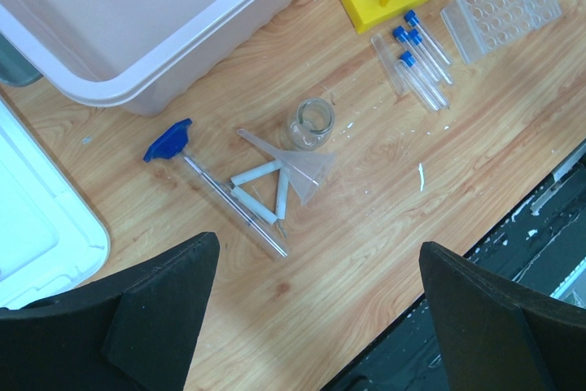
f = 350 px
### Turn this photo upside down. Is the gripper then to the right or left of the white lid near (35,230)?
left

### Reading the image line by line, starting at the top like a page of text, which of the funnel near (306,166) or the white lid near (35,230) comes later?
the white lid

### Looking at a see-through print of this image from the printed side, is the funnel near (306,166) to the right or left of the white lid near (35,230)?
right

